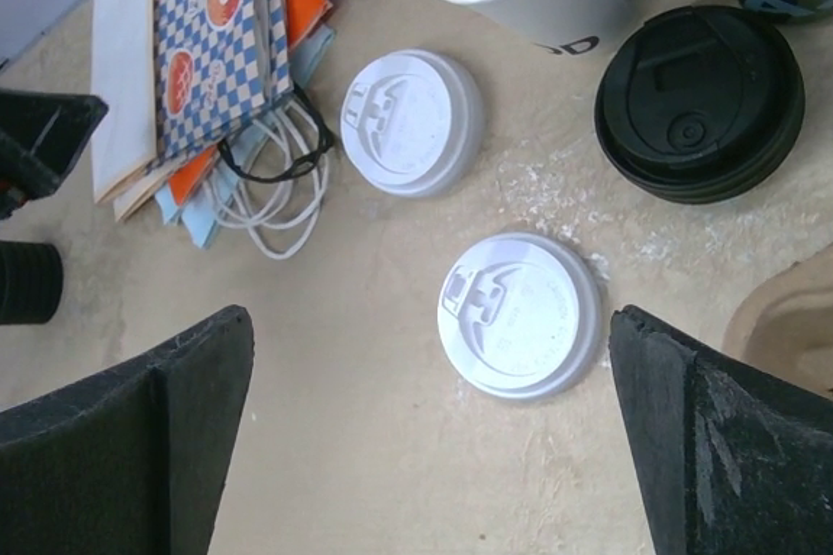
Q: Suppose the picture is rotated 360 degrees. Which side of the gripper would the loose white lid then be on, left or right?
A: Right
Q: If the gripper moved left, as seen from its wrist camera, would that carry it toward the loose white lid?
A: No
